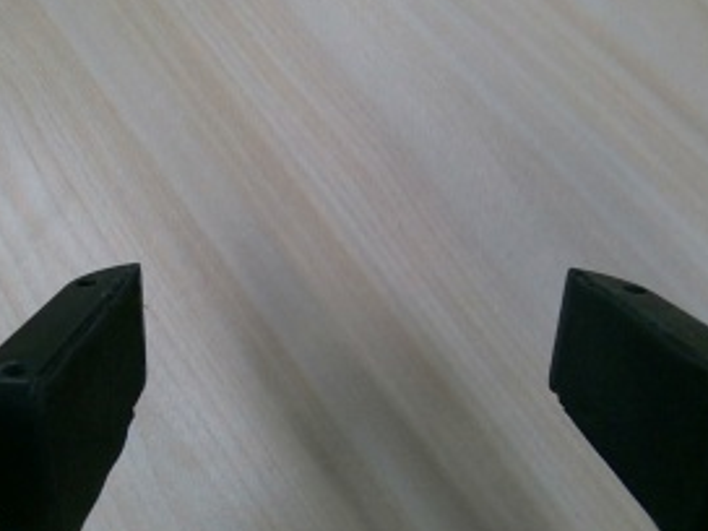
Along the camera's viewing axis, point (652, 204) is 15cm out.
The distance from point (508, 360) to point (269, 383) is 6cm.
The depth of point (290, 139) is 15cm.
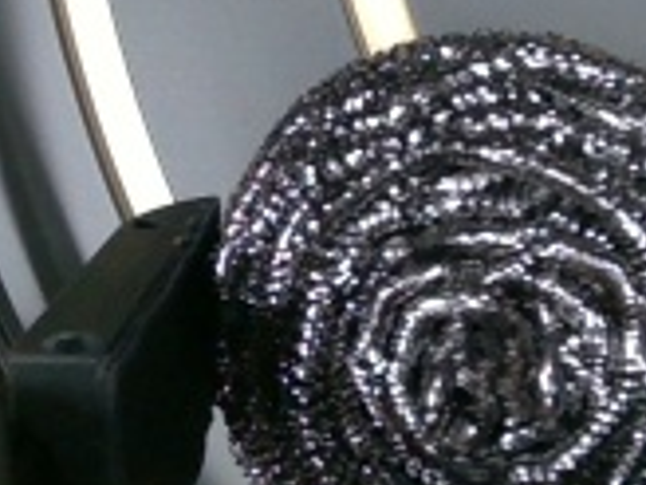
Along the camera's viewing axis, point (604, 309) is 7cm out.
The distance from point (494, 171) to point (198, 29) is 7cm.
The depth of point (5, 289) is 13cm.
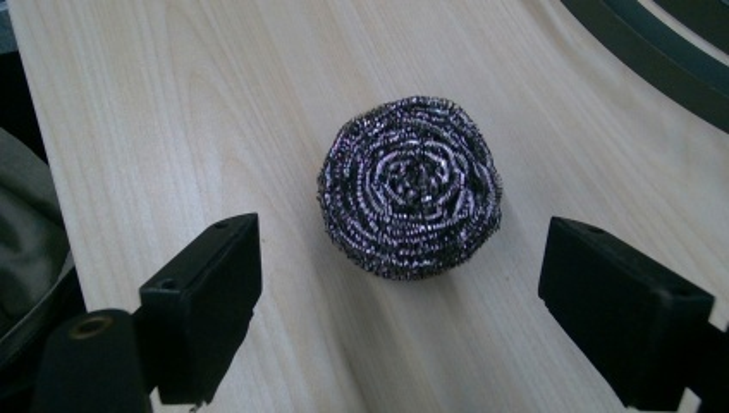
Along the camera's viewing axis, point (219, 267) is 7cm out.
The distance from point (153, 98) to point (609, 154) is 20cm.
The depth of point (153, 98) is 16cm.
